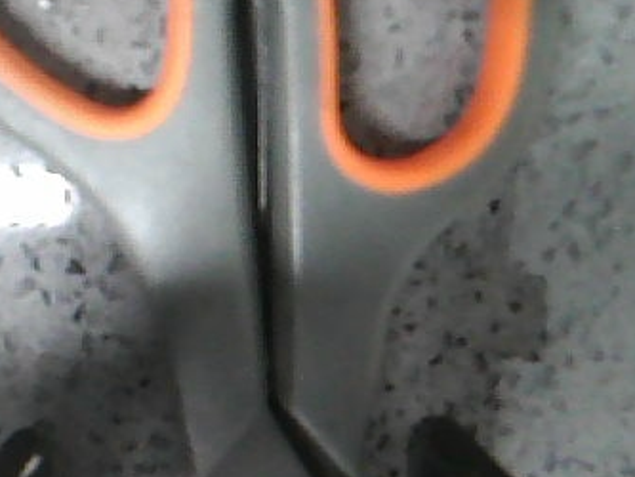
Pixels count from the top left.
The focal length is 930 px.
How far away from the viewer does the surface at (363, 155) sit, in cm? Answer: 11.2
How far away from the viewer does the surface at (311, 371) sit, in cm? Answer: 11.6
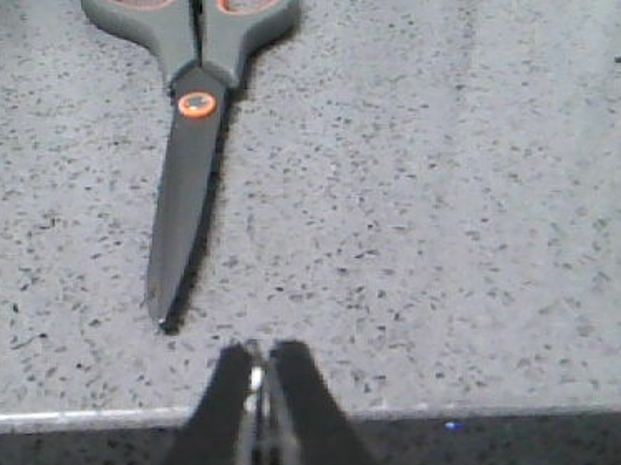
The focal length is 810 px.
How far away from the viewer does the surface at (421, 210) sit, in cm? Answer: 21.2
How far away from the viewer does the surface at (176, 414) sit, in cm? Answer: 16.3
